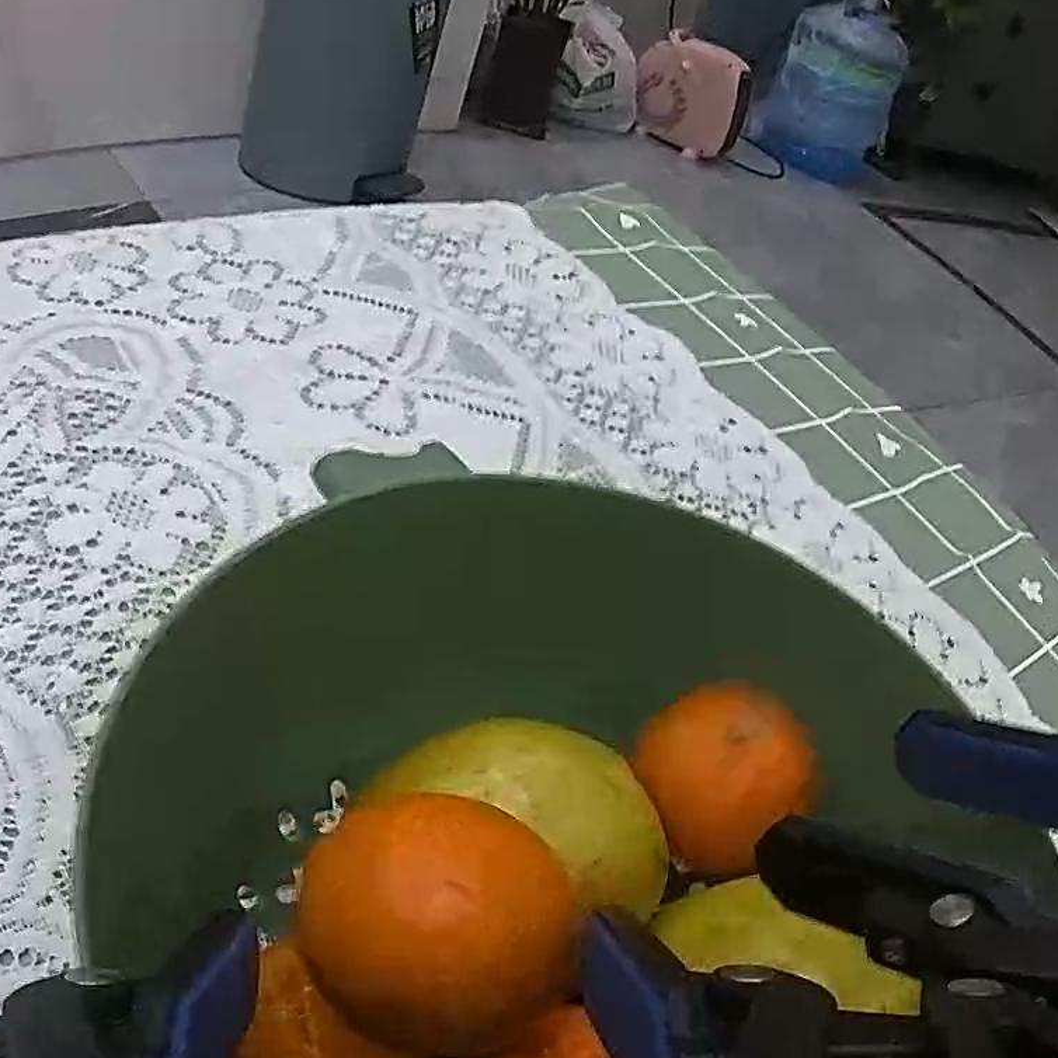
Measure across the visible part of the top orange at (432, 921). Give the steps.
True size: about 4.0 cm
Edge pixels: (328, 998), (544, 839)
Size in the image = sqrt((544 - 328)^2 + (998 - 839)^2) = 268 px
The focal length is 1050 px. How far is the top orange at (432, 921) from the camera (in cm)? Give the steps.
Distance from the camera = focal length * true size / size in the image = 1050 * 4.0 / 268 = 15.7 cm
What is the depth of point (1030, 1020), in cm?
8.5
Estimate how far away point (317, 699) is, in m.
0.223
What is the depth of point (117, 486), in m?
0.314
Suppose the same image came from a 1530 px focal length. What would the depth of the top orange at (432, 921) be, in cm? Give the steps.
Distance from the camera = focal length * true size / size in the image = 1530 * 4.0 / 268 = 22.8 cm
